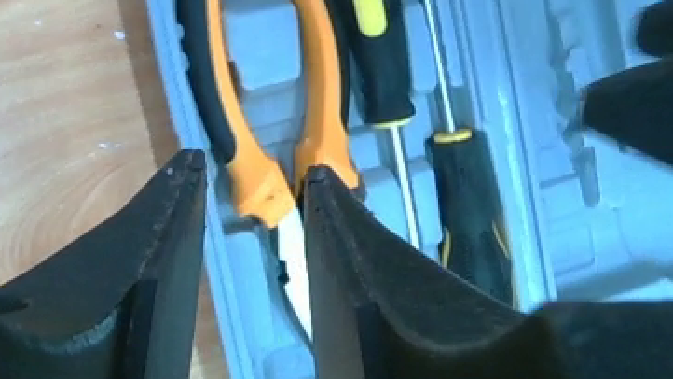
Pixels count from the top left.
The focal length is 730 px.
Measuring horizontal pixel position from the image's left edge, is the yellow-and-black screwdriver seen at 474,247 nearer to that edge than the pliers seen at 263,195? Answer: No
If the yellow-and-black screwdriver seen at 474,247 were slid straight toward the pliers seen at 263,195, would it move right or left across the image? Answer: Left
